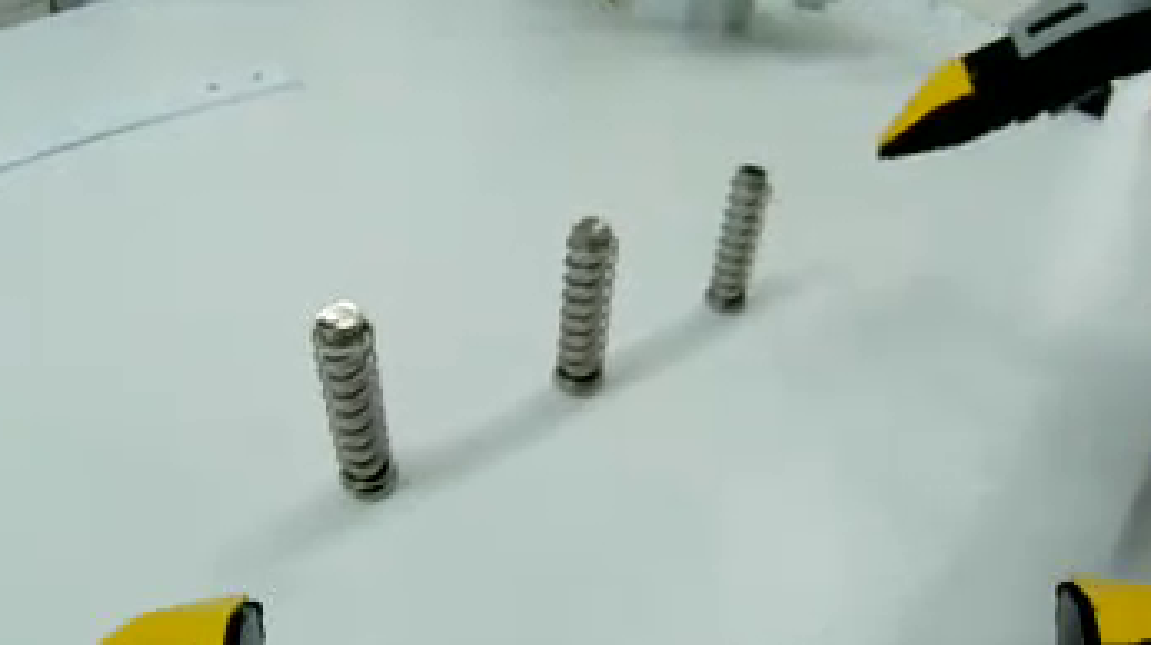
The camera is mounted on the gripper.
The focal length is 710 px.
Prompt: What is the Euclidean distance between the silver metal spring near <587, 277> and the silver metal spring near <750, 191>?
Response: Roughly 7.7 cm.

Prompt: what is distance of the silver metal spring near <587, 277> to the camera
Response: Roughly 21.4 cm.

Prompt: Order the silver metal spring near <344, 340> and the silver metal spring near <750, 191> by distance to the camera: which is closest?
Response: The silver metal spring near <344, 340>.

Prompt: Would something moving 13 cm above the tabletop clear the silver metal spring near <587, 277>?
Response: Yes.

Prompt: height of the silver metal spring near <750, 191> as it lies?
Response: Roughly 5.6 cm.

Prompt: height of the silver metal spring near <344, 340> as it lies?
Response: Roughly 5.9 cm.

